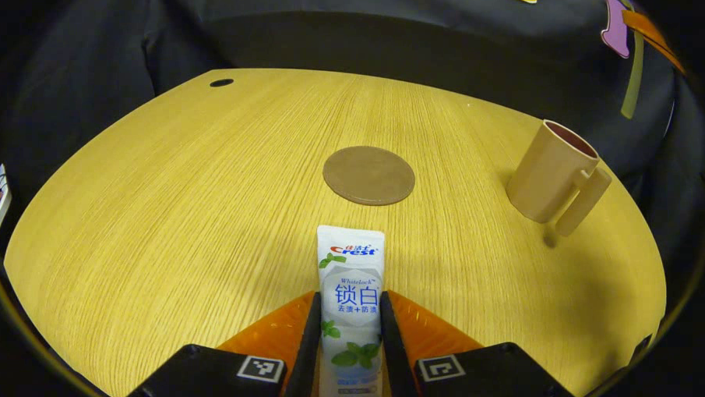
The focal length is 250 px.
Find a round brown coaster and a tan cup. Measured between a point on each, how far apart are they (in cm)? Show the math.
Round brown coaster: at (368, 175), depth ≈ 27.6 cm
Tan cup: at (554, 171), depth ≈ 21.4 cm
Gap in the image plane ≈ 21.1 cm
Depth gap = 27.6 − 21.4 = 6.2 cm
Total distance = √(gap in the image plane² + depth gap²) = √(21.1² + 6.2²) = 22.0 cm
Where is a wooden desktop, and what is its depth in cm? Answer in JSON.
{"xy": [169, 207], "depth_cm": 21.0}
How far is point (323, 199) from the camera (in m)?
0.25
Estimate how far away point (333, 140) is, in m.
0.33
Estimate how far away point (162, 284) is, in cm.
15.3
